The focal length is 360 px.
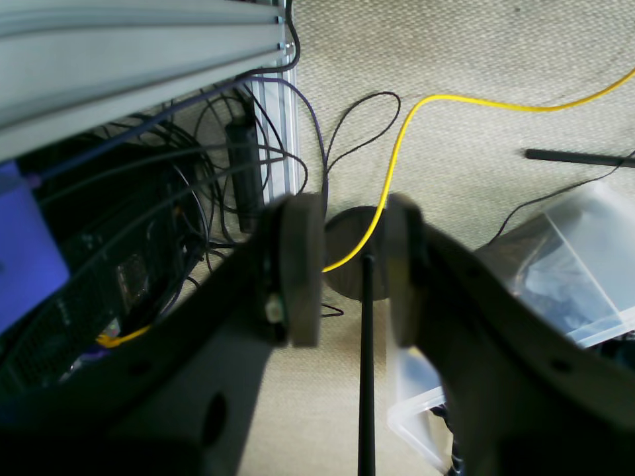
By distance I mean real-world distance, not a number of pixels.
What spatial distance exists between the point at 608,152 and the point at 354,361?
27.70 inches

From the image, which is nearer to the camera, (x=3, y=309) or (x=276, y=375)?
(x=3, y=309)

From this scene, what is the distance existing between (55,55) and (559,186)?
71.3cm

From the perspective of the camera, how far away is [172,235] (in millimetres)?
649

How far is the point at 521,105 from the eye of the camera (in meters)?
0.560

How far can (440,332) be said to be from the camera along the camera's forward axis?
8.2 cm

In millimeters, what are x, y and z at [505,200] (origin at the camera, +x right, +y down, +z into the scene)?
(350, -70, 645)

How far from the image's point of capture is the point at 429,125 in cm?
59.6

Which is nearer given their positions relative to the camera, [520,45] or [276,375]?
[520,45]

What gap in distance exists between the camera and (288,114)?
23.57 inches

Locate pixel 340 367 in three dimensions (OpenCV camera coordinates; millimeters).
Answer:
(61, 334, 935)

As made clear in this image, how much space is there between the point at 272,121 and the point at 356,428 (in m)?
0.905

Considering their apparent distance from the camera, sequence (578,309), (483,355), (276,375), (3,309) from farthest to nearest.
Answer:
(276,375)
(578,309)
(3,309)
(483,355)

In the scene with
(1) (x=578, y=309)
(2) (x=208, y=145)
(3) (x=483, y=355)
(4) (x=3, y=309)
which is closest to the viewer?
(3) (x=483, y=355)

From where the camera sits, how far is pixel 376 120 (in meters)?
0.603

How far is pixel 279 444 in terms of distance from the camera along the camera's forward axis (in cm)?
114.9

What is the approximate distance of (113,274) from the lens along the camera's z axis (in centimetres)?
52.0

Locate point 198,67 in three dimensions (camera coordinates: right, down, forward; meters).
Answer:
(-0.087, -0.125, 0.276)

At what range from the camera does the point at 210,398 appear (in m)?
0.069

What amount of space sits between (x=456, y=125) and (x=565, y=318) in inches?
13.48

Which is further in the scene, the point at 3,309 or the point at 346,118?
the point at 346,118

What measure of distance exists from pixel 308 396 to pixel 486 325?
3.405 feet

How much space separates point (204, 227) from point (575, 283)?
633mm
